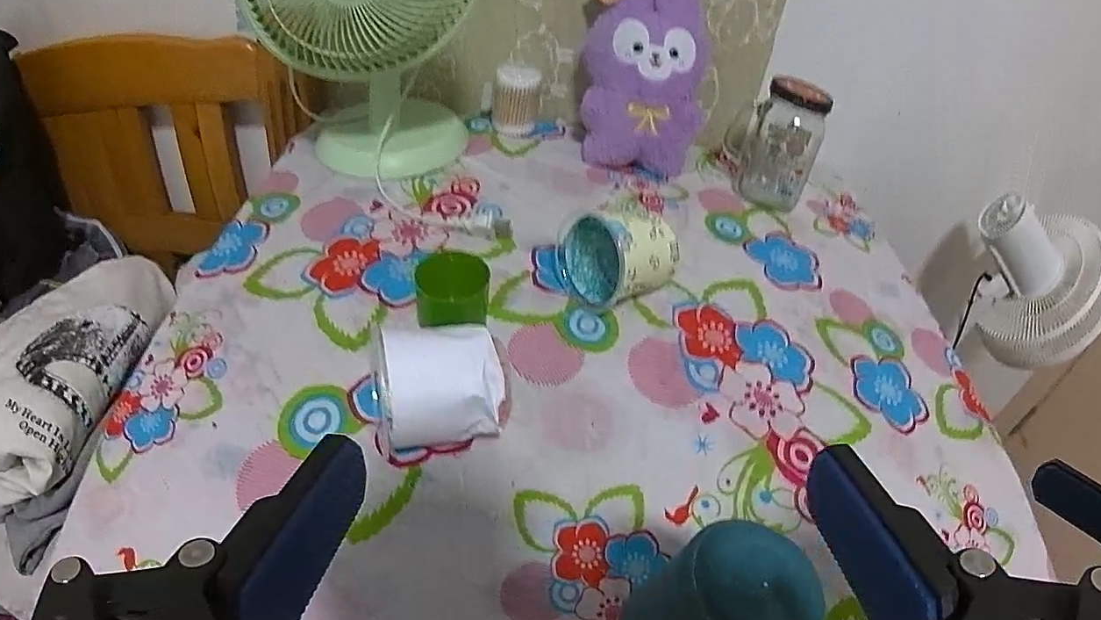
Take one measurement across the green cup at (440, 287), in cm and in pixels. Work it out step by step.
Physical span ≈ 5.0 cm
Opposite edges: (415, 289), (487, 285)
Span in pixels = √((487 − 415)² + (289 − 285)²) = 72 px
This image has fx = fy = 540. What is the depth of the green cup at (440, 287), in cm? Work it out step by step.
Depth = focal length × physical span ÷ span in pixels = 540 × 5.0 ÷ 72 = 37.5 cm
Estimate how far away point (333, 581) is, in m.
0.23
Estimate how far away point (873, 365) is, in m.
0.42
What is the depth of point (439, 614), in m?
0.23
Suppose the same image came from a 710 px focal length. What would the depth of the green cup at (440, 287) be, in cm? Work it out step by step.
Depth = focal length × physical span ÷ span in pixels = 710 × 5.0 ÷ 72 = 49.3 cm
